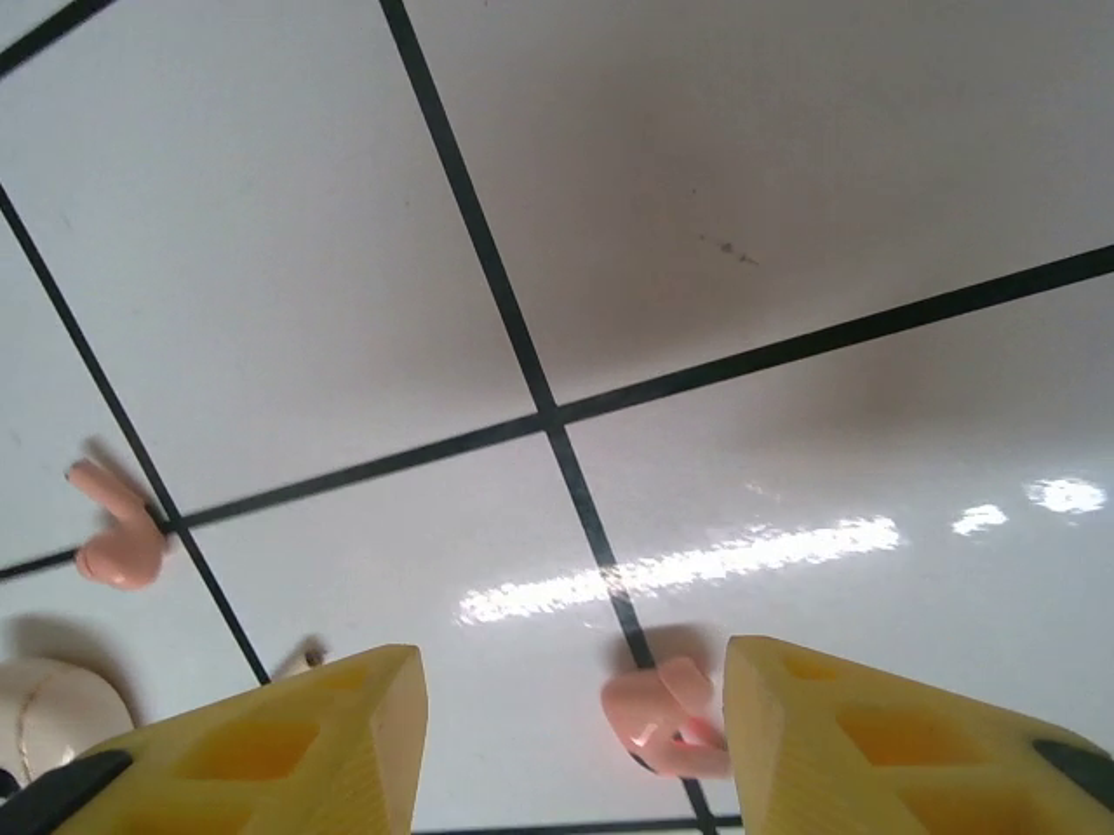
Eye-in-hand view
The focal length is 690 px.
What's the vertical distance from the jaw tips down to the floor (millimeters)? 45mm
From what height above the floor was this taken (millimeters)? 119mm
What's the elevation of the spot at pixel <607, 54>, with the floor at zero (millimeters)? 0mm
